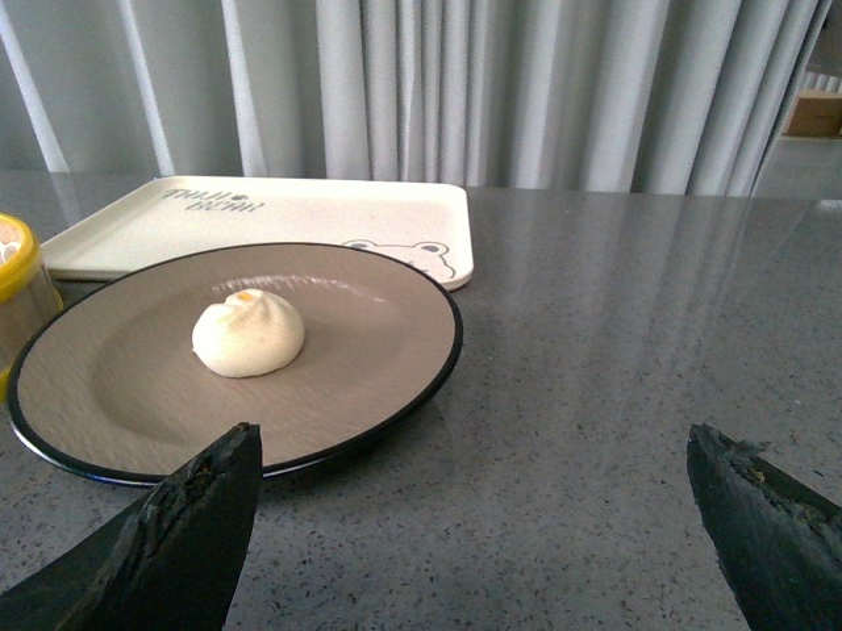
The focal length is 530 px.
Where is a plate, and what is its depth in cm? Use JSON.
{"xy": [115, 401], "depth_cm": 25.5}
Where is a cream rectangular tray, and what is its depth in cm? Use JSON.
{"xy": [176, 216], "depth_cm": 58.3}
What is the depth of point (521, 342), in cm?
37.0
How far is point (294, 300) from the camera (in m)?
0.358
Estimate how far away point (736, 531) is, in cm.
8.5
